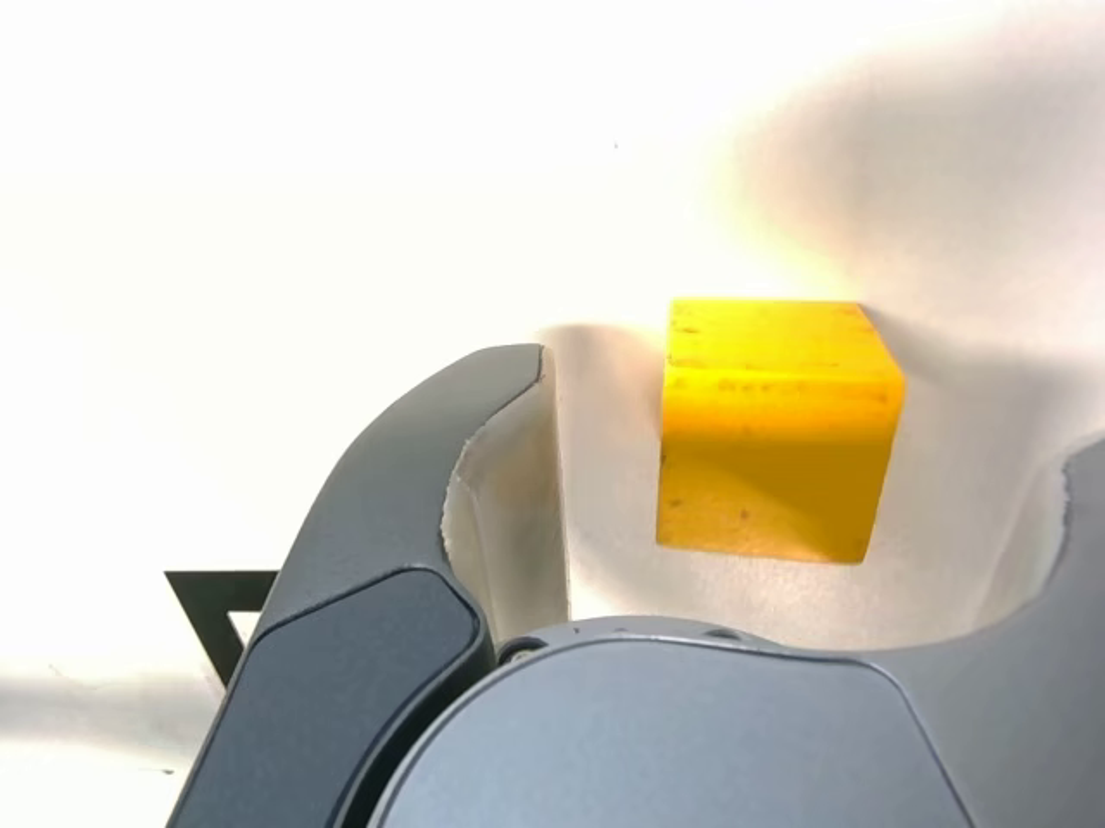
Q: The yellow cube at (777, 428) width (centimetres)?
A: 4.0
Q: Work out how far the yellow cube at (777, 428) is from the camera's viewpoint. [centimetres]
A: 12.0
